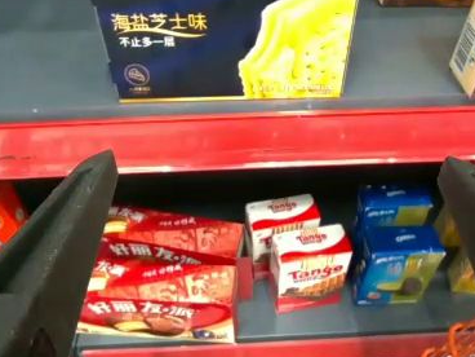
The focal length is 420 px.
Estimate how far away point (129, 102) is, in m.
0.31
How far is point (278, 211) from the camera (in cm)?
55.4
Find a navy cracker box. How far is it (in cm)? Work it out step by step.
Location: (221, 18)
Opposite edges: (100, 24), (353, 24)
Size in the image = 353 − 100 = 253 px
Actual size ≈ 16.5 cm
Distance = focal length × actual size ÷ size in the image = 420 × 16.5 ÷ 253 = 27.4 cm
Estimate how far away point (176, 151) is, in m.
0.32
